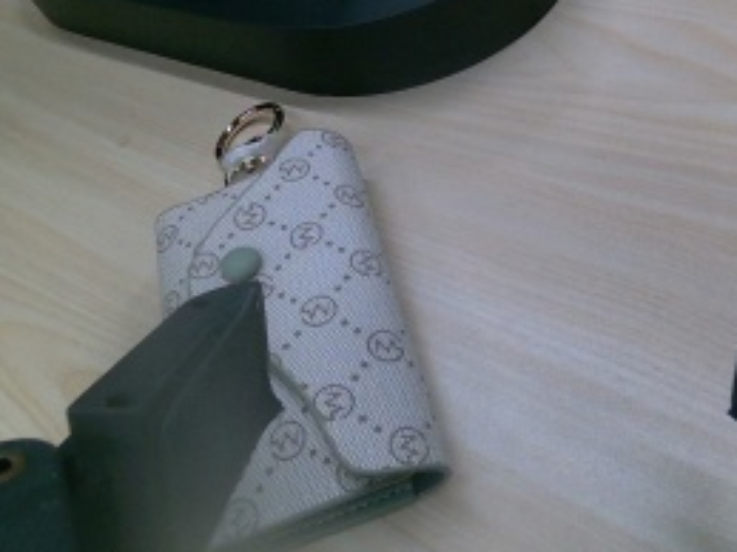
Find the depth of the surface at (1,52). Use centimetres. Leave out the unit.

32.2

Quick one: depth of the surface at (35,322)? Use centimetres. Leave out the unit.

21.3

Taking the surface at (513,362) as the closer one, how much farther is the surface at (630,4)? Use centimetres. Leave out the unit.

5.4

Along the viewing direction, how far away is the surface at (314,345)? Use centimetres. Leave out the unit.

14.1

